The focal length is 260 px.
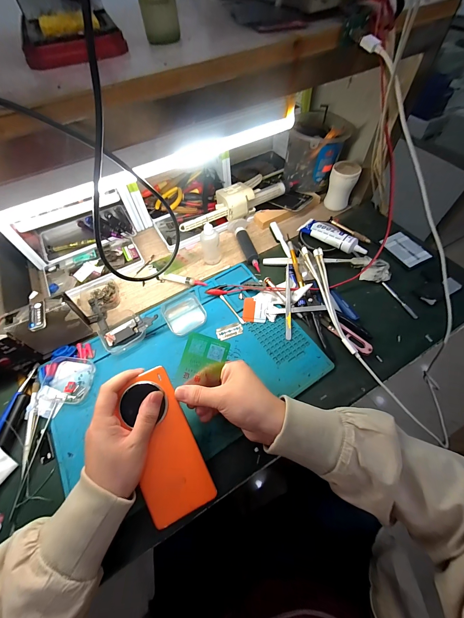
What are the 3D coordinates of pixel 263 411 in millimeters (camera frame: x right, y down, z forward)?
(33, 109, 275)

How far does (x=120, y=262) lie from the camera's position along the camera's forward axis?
51.4cm

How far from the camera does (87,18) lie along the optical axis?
15.8cm

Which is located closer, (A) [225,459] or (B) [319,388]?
(A) [225,459]

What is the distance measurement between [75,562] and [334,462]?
0.252 m

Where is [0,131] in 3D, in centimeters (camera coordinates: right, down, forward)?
(-18.4, -14.2, 20.6)

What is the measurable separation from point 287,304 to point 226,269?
0.141 m

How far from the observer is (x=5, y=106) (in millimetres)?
196

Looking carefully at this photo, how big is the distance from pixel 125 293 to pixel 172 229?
0.607 feet

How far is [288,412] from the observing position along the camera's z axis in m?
0.275

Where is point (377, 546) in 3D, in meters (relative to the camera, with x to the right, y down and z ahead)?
(0.217, 0.355, 0.386)

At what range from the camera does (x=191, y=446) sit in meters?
0.304

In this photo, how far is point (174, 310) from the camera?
0.443m

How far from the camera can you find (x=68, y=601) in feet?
0.711

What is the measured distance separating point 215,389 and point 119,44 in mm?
370

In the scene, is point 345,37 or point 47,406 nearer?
point 345,37

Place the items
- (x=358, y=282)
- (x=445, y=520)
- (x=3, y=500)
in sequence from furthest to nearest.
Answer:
1. (x=358, y=282)
2. (x=3, y=500)
3. (x=445, y=520)

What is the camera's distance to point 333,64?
30.2 centimetres

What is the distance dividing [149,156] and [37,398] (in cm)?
35.7

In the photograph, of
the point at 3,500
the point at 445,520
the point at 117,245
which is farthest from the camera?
the point at 117,245

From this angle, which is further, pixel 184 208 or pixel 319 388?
pixel 184 208

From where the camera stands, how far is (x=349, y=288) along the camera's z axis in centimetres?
46.0

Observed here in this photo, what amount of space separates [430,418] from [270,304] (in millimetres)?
339
